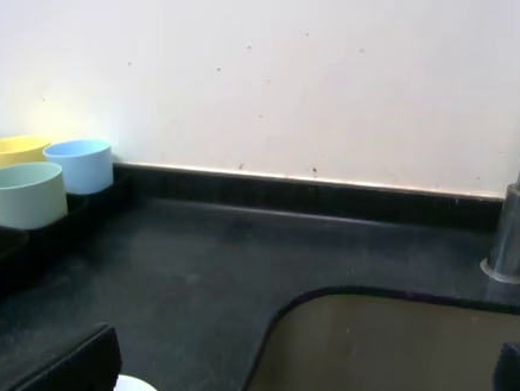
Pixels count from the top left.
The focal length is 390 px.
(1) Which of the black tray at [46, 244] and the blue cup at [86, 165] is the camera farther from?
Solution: blue cup
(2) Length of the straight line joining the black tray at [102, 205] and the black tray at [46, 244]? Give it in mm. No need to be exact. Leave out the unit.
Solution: 99
